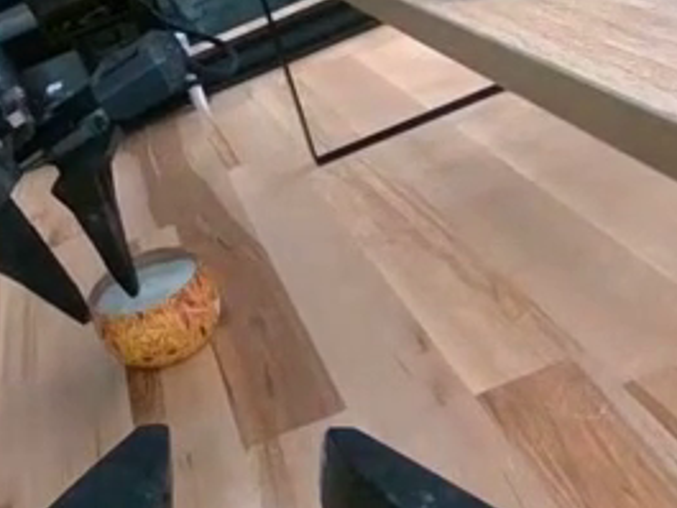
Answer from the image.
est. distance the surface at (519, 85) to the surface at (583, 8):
0.023 m
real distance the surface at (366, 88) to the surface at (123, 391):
0.332 m
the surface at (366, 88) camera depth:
0.630 m
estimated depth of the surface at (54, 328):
0.452 m
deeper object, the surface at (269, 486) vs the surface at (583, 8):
The surface at (269, 486)
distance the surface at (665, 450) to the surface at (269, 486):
0.132 m
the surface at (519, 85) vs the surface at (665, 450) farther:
The surface at (665, 450)
